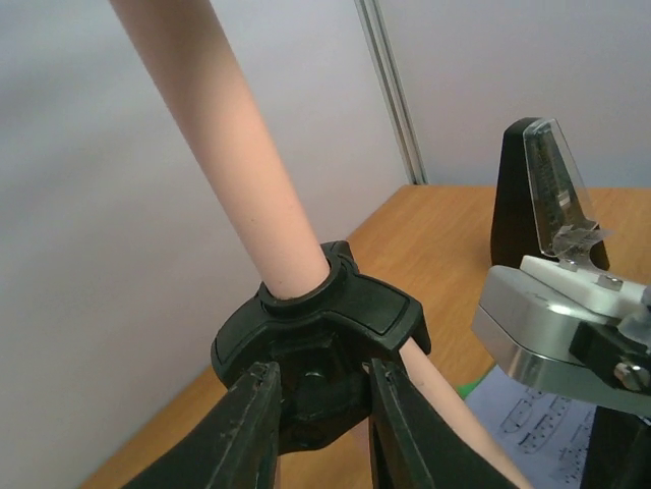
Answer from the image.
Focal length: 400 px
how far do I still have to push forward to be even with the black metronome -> ~32.6 centimeters
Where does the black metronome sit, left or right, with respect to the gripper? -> right
